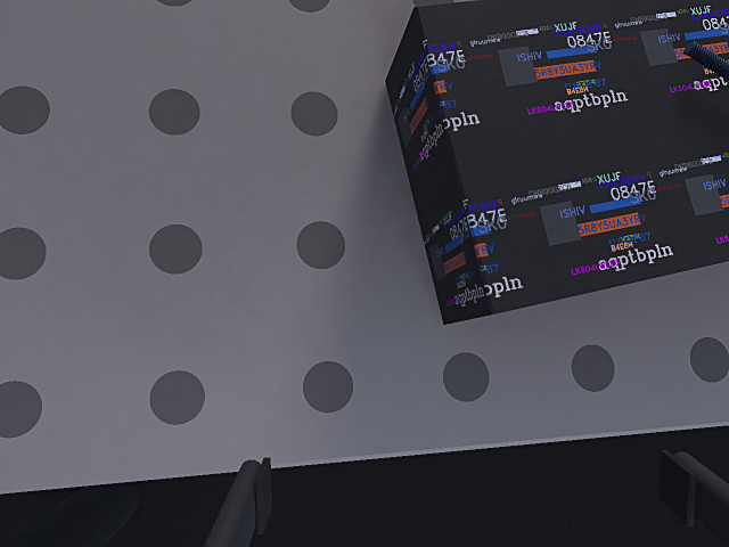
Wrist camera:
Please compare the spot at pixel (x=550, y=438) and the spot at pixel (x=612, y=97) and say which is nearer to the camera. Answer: spot at pixel (x=612, y=97)
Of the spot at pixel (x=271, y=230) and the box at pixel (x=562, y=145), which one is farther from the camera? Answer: spot at pixel (x=271, y=230)
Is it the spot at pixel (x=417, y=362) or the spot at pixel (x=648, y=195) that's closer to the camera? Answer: spot at pixel (x=648, y=195)
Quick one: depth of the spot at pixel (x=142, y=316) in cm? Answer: 20.3
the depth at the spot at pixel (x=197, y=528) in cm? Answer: 95.8
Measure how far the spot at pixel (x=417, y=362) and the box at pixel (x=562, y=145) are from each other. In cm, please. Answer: 9.7
